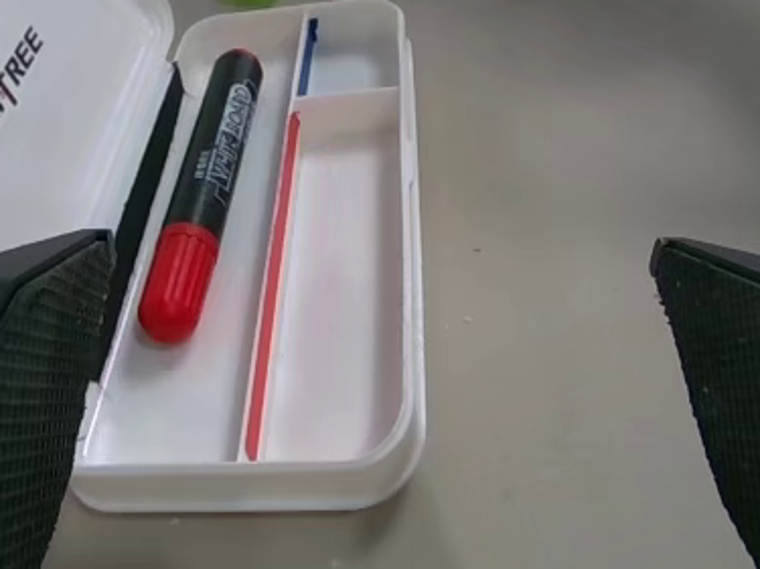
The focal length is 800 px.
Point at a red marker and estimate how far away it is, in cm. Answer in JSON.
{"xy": [197, 197], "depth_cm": 21.2}
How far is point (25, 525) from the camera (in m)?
0.074
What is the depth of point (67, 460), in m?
0.085
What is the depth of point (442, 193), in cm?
22.3
